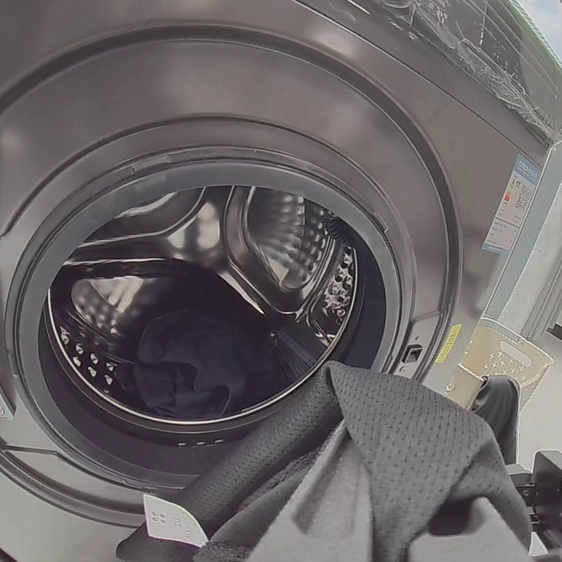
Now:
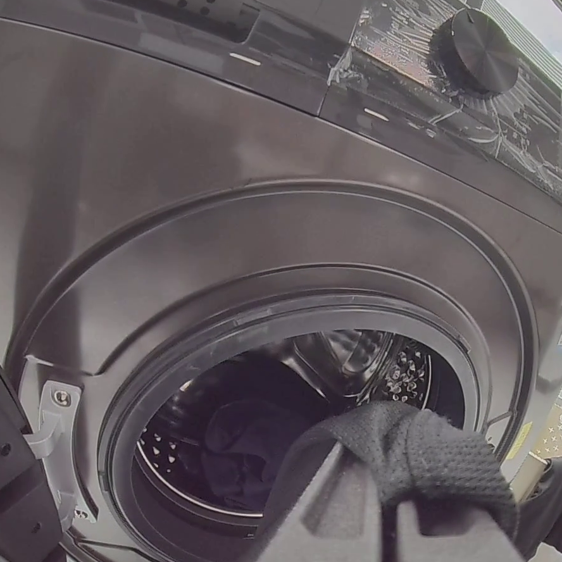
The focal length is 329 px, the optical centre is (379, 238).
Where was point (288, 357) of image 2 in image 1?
[225, 271]
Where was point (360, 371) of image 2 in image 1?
[298, 288]
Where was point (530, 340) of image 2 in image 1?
[454, 232]
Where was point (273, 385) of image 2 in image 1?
[208, 298]
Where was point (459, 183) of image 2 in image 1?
[371, 45]
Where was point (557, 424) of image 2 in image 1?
[498, 350]
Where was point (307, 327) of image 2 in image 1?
[207, 179]
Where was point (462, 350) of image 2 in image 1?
[378, 228]
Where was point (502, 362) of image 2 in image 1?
[427, 256]
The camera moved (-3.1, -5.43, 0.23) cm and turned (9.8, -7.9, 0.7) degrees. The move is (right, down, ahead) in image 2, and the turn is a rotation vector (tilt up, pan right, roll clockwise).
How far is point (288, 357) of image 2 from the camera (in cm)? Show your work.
Match in image 1: (225, 271)
Lens distortion: too large to triangulate
Depth ≈ 49.9 cm
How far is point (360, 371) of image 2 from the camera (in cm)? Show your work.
Match in image 1: (298, 288)
Lens distortion: too large to triangulate
Depth ≈ 58.5 cm
